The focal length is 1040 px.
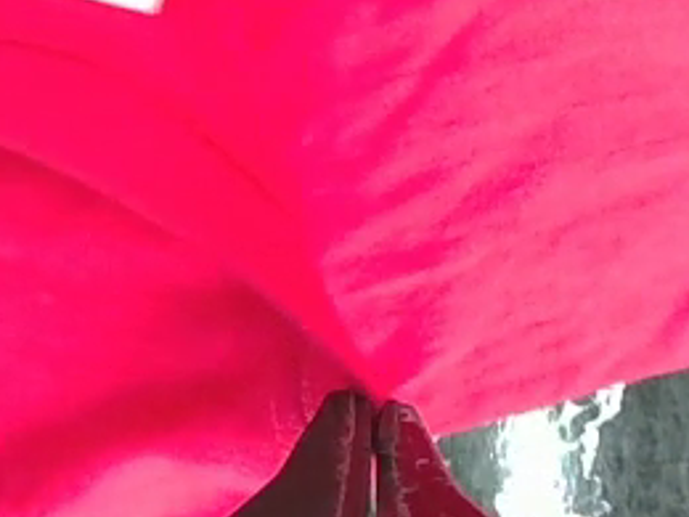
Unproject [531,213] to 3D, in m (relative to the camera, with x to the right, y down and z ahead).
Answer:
(0.042, -0.010, 0.229)

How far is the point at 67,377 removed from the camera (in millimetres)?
222

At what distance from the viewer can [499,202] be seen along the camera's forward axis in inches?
8.94

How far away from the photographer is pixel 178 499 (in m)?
0.228

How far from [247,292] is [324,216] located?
0.91 inches

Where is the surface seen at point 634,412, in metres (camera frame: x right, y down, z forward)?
(0.075, 0.040, 0.263)

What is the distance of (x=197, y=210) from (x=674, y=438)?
5.67 inches

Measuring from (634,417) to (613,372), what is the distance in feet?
0.062

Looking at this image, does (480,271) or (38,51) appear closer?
(38,51)

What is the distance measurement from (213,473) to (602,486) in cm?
11.1

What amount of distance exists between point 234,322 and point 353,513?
12.4 centimetres

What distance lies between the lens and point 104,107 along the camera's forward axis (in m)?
0.199

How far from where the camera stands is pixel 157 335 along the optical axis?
0.721 feet

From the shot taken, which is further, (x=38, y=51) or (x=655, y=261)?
(x=655, y=261)

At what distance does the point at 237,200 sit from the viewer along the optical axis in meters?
0.211

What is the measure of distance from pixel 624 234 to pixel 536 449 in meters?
0.065

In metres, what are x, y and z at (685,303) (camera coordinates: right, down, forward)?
(0.082, 0.011, 0.245)

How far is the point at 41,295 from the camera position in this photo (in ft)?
0.707

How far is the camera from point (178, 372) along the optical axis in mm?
222

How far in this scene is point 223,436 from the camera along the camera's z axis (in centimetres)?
22.3
